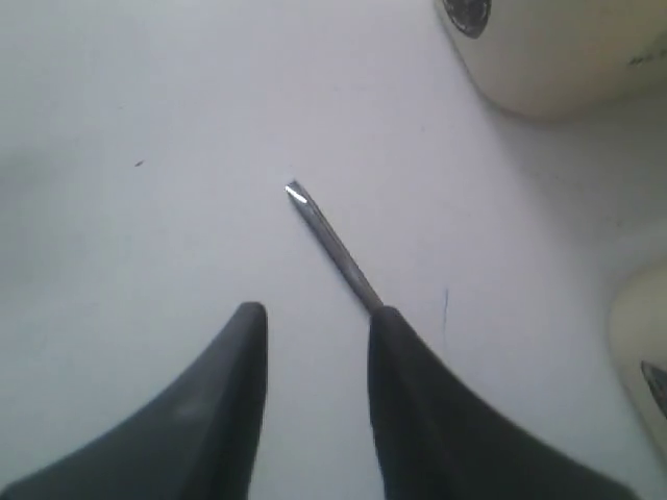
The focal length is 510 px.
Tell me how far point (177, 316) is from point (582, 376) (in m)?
0.24

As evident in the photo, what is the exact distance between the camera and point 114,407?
287 mm

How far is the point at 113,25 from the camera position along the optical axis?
39.6 cm

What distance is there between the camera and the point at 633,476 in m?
0.29

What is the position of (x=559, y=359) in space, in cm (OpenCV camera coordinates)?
(13.5, 7.7, 30.9)

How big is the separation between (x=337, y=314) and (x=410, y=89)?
0.579ft

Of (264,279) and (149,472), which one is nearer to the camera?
(149,472)

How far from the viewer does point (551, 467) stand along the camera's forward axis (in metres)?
0.07

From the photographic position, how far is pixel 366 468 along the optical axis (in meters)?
0.28

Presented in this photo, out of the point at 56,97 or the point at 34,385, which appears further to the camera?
the point at 56,97

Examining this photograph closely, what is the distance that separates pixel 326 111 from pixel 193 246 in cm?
13.4

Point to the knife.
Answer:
(328, 243)

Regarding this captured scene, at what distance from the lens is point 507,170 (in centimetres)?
35.2

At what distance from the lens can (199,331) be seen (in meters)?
0.30

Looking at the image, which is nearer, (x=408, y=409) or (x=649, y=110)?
(x=408, y=409)

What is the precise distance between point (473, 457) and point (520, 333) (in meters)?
0.26

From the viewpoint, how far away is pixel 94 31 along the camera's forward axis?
394mm

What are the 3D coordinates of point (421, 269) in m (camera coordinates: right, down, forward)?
(0.057, 0.025, 0.328)
